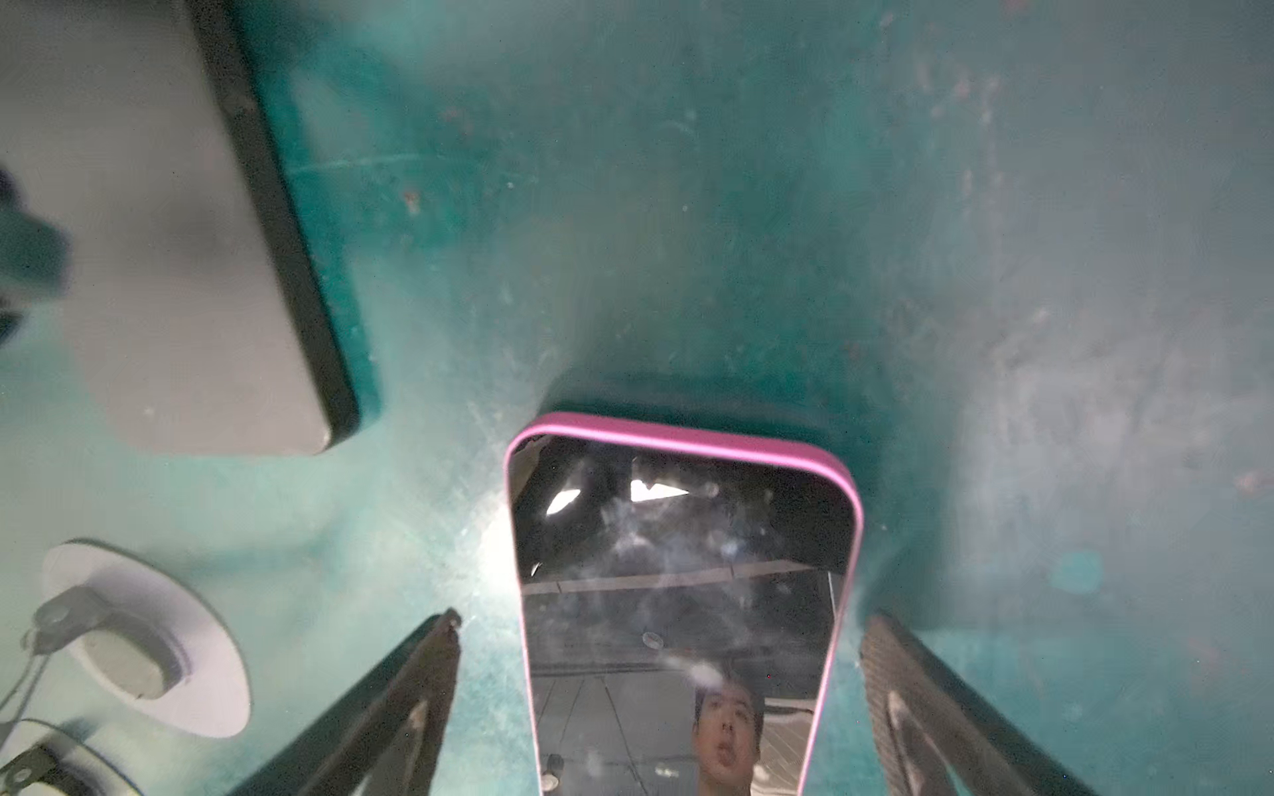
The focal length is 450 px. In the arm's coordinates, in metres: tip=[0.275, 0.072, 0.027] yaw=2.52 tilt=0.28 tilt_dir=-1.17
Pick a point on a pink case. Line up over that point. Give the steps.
Pink case: at (682, 586)
Where the gripper would land: (662, 612)
Offset right in the image ≈ 0.004 m
Offset up in the image ≈ 0.008 m
Image right, in the arm's axes = (cos(yaw), sin(yaw)) = (cos(2.52), sin(2.52)) = (-0.813, 0.582)
Image up, in the arm's axes = (-sin(yaw), cos(yaw)) = (-0.582, -0.813)
Move = offset right * image right + offset up * image up = 0.004 * (-0.813, 0.582) + 0.008 * (-0.582, -0.813) = (-0.008, -0.004) m
Goal = tip + move = (0.275, 0.072) + (-0.008, -0.004) = (0.267, 0.068) m
Distance to move = sqrt((-0.008)^2 + (-0.004)^2) = 0.009 m
Lined up before moving (within 0.02 m)? 0.009 < 0.02, so yes
